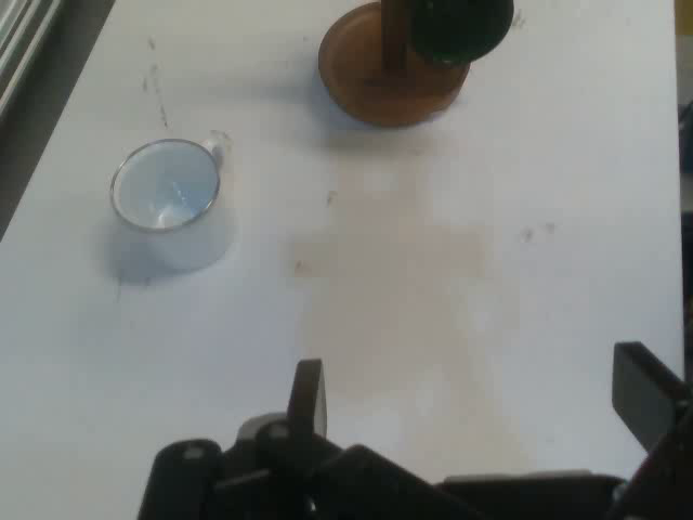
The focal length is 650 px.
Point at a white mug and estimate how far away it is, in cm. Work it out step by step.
Pixel: (167, 194)
Edge pixels: (166, 139), (175, 268)
Size in pixels = √((175 − 166)² + (268 − 139)²) = 129 px
Real size ≈ 11.1 cm
Distance from the camera = focal length × real size ÷ size in pixels = 650 × 11.1 ÷ 129 = 55.9 cm
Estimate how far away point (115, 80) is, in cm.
68.1
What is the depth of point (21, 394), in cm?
54.2
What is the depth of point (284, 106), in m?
0.653
